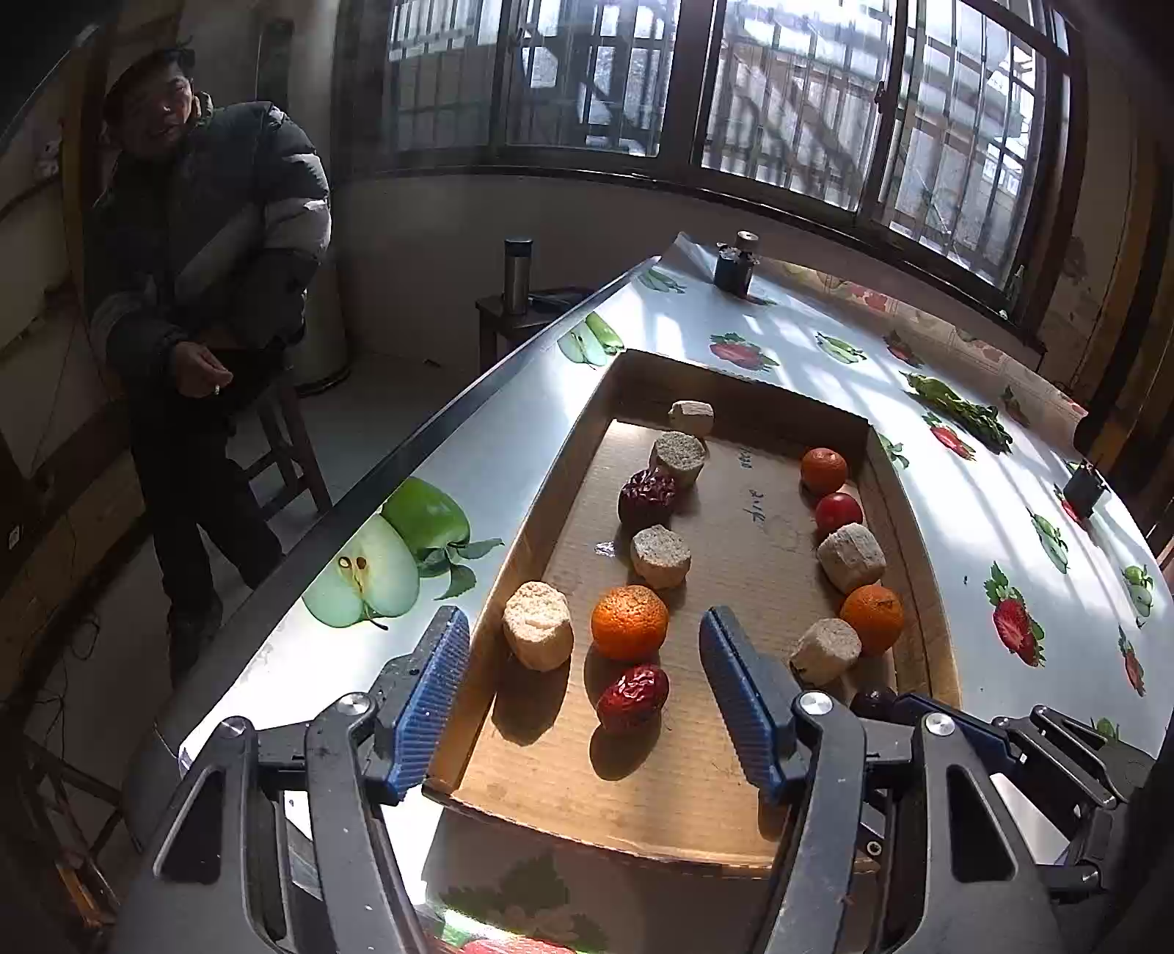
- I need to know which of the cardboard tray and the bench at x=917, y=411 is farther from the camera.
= bench
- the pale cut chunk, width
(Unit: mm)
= 25
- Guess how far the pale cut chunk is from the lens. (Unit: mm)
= 159
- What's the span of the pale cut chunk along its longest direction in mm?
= 36
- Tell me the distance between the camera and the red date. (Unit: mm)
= 150
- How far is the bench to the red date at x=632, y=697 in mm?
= 486
